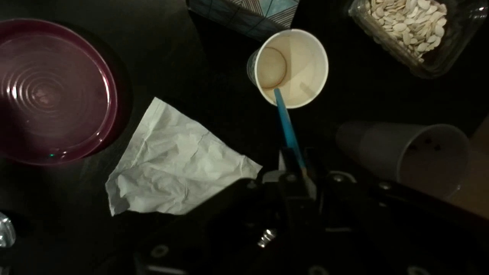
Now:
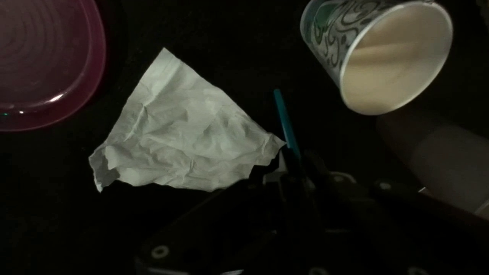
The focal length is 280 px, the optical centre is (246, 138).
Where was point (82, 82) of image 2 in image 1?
[103, 127]
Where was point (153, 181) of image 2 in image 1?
[156, 208]
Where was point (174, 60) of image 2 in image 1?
[161, 103]
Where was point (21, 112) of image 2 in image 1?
[64, 152]
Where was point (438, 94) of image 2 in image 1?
[380, 112]
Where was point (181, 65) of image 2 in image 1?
[166, 106]
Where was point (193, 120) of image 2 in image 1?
[182, 151]
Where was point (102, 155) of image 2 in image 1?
[116, 185]
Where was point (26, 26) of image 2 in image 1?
[72, 95]
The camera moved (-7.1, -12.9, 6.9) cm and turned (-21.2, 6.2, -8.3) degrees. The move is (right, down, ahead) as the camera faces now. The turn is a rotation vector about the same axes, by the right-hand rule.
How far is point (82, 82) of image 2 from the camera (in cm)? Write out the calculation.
Same point in image 1: (103, 127)
Lens distortion: small
With the camera's turn undone = (103, 127) rotated by (21.2, -6.2, 8.3) degrees = (56, -16)
Disparity in y = -16 − 82 = -98 px
Pixels from centre = -16 − 138 = -154 px
Depth = (focal length × move down − pixels from centre × move ahead) / disparity = (280 × (-12.9) − (-154) × 6.9) / (-98) = (-3612 − (-1062.6)) / (-98) = -2549.4 / (-98) = 26.0 cm
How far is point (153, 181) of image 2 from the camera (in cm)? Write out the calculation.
Same point in image 1: (156, 208)
Lens distortion: small
With the camera's turn undone = (156, 208) rotated by (21.2, -6.2, 8.3) degrees = (121, 87)
Disparity in y = 87 − 181 = -94 px
Pixels from centre = 87 − 138 = -51 px
Depth = (focal length × move down − pixels from centre × move ahead) / disparity = (280 × (-12.9) − (-51) × 6.9) / (-94) = (-3612 − (-351.9)) / (-94) = -3260.1 / (-94) = 34.7 cm
